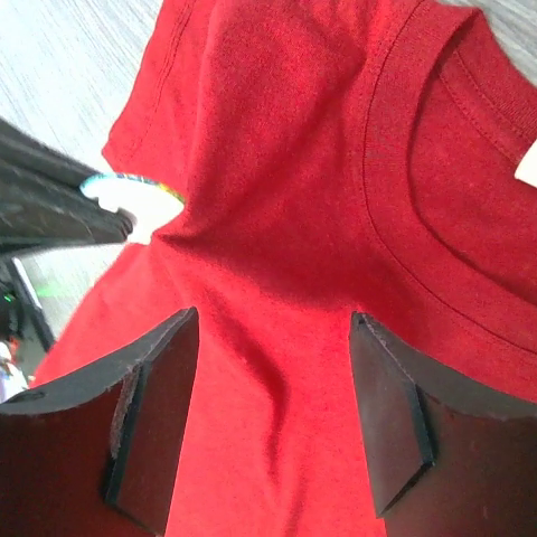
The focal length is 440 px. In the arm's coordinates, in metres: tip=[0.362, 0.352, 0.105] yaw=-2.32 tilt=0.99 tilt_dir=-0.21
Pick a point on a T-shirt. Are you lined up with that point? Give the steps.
T-shirt: pixel (340, 142)
Spot straight below the gripper: (376, 295)
Gap right in the image ≈ -0.019 m
Gap up in the image ≈ 0.075 m
Image right, in the arm's axes = (cos(yaw), sin(yaw)) = (cos(-2.32), sin(-2.32)) = (-0.681, -0.732)
Image up, in the arm's axes = (-sin(yaw), cos(yaw)) = (0.732, -0.681)
Move = gap right · image right + gap up · image up = -0.019 · (-0.681, -0.732) + 0.075 · (0.732, -0.681) = (0.068, -0.037) m
Goal = tip + move = (0.362, 0.352) + (0.068, -0.037) = (0.430, 0.315) m
Distance to move = √(0.068² + (-0.037)²) = 0.077 m
Lined up (within 0.02 m)? 0.077 ≥ 0.02, so no
